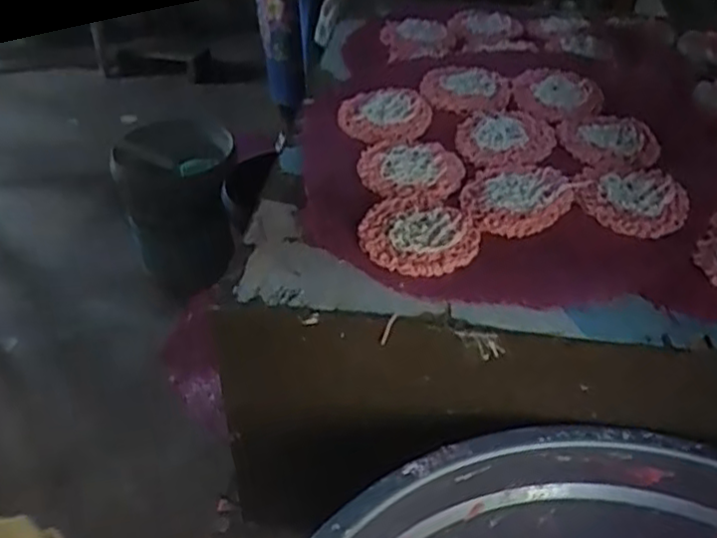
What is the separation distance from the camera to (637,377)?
1.401 feet

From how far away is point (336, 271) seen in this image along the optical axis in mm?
452

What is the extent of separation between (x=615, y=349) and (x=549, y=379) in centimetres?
4.2

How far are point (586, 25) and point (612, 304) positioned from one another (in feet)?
1.36

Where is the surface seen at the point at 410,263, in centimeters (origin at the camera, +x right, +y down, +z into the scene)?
(3.3, -0.3, 46.1)

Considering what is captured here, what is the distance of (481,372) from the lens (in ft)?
1.43

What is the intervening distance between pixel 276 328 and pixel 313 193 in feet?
0.45

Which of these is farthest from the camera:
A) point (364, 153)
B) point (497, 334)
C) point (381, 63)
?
point (381, 63)

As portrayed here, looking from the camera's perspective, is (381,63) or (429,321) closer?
(429,321)

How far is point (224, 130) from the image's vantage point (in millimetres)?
1709

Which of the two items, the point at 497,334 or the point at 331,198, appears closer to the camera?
the point at 497,334

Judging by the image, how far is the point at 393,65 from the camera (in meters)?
0.67

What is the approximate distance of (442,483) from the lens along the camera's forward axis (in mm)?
428

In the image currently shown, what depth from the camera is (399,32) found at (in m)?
0.71

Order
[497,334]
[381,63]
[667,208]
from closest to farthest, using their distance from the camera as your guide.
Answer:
1. [497,334]
2. [667,208]
3. [381,63]

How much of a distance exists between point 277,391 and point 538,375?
16.4 centimetres

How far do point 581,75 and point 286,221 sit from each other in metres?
0.32

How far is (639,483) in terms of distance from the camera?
0.45 metres

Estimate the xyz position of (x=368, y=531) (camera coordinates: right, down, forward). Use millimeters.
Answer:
(6, 147, 404)

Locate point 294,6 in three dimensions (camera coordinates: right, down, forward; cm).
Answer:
(-14.4, -59.0, 162.0)

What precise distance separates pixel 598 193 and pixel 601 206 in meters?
0.01

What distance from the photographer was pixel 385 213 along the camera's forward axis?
1.611 feet

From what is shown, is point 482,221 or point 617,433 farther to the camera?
point 482,221
